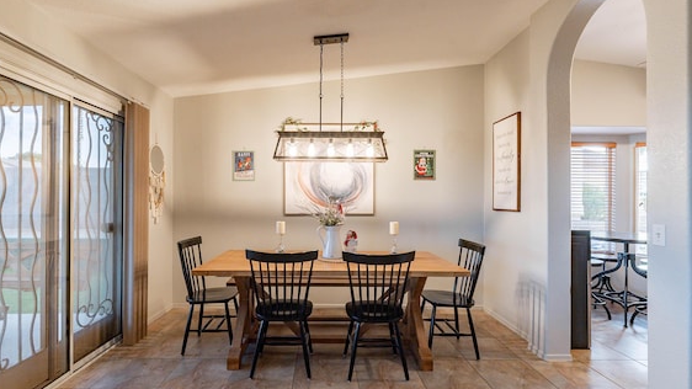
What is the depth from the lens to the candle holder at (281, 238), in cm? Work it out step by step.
Opposite edges: (280, 220), (280, 252)
Real span across the line of sight ≈ 28.9 cm
Span in the image = 252 - 220 = 32 px
Focal length ≈ 380 px
Depth = focal length * real span / span in the image = 380 * 28.9 / 32 = 343.2 cm
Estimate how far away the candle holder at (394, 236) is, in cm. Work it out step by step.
Opposite edges: (394, 220), (394, 253)
Real span across the line of sight ≈ 28.5 cm
Span in the image = 253 - 220 = 33 px
Depth = focal length * real span / span in the image = 380 * 28.5 / 33 = 328.2 cm
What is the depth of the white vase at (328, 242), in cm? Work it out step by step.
Opposite edges: (329, 225), (329, 259)
Real span across the line of sight ≈ 30.4 cm
Span in the image = 259 - 225 = 34 px
Depth = focal length * real span / span in the image = 380 * 30.4 / 34 = 339.8 cm
